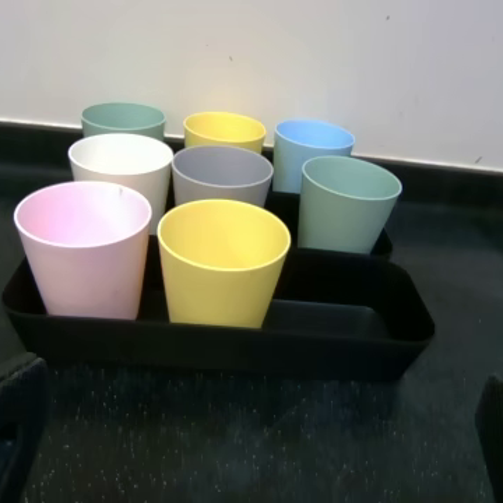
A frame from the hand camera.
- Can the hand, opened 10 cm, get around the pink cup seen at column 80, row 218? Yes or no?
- yes
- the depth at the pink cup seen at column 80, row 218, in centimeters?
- 28.3 cm
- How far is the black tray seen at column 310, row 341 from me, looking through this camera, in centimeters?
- 25.6 cm
